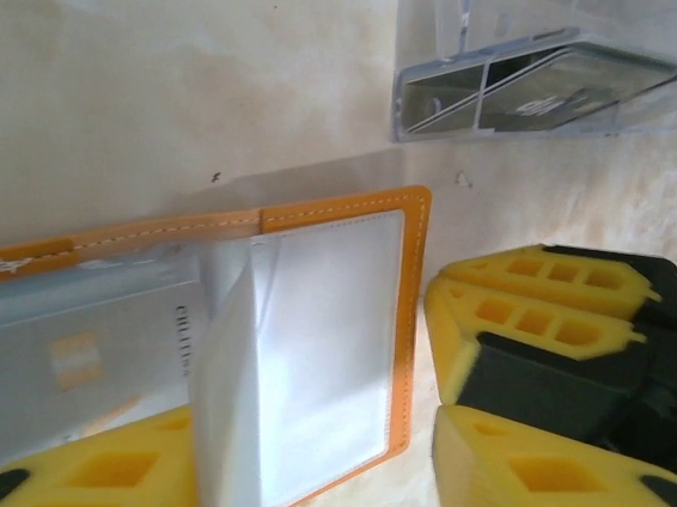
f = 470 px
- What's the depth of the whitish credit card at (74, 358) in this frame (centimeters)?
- 9.7 cm.
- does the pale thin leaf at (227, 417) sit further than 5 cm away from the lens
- Yes.
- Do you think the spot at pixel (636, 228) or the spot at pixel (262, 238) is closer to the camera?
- The spot at pixel (262, 238).
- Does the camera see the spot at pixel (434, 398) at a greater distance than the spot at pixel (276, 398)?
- Yes.
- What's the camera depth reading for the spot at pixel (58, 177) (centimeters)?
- 9.4 cm.
